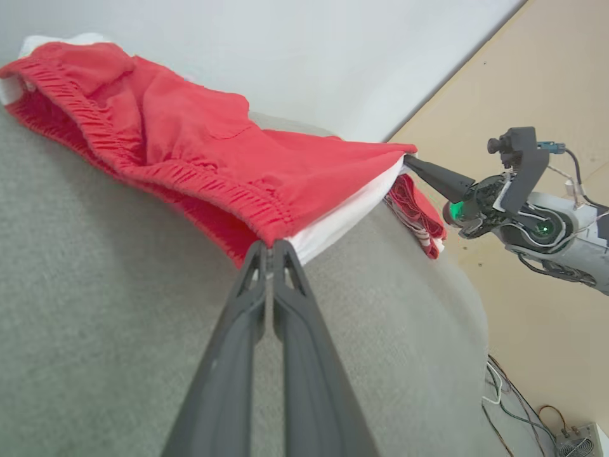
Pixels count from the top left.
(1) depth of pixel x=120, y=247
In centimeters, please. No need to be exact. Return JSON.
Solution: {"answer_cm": 13}
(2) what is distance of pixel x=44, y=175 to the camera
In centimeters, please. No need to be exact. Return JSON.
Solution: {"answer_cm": 13}
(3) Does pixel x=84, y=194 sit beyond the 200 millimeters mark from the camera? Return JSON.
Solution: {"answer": false}
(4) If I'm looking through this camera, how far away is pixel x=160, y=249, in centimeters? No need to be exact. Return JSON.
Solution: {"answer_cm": 15}
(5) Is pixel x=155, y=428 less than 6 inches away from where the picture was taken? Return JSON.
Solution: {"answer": true}
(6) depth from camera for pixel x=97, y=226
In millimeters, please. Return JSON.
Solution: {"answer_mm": 131}
